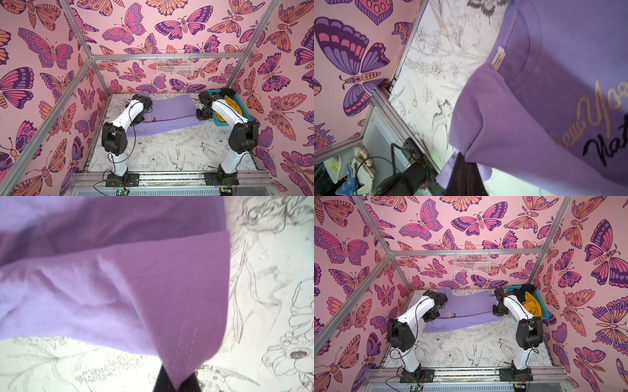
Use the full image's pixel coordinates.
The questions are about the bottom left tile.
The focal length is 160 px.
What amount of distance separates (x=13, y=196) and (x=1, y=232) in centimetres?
4.1

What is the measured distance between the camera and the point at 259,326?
20.9 centimetres

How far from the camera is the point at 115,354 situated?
10.36 inches

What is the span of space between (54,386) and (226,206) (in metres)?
0.37

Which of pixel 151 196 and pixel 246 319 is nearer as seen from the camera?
pixel 151 196

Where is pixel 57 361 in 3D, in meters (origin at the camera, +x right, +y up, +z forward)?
(-0.152, -0.095, 0.285)

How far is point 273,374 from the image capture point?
24.0 cm

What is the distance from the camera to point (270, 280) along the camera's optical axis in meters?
0.18

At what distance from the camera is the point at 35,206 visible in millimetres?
178

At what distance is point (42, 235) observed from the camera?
18.7cm

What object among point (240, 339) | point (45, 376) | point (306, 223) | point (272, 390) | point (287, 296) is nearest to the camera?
point (306, 223)

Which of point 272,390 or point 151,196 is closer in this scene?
point 151,196

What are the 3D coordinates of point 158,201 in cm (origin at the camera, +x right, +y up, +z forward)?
(0.1, 9.1, 16.2)

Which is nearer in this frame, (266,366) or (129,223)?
(129,223)

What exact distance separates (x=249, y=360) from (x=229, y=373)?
37 millimetres

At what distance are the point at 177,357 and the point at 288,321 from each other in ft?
0.64

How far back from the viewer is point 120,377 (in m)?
0.28

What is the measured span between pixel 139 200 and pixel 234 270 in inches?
5.16

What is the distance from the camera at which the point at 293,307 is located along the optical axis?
19.1 cm

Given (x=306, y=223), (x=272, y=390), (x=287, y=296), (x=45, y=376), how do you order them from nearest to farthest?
(x=306, y=223), (x=287, y=296), (x=272, y=390), (x=45, y=376)

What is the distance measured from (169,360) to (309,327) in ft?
0.74

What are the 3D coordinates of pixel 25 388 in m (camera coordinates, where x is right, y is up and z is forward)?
(-0.220, -0.147, 0.322)

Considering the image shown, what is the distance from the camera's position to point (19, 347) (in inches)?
11.12
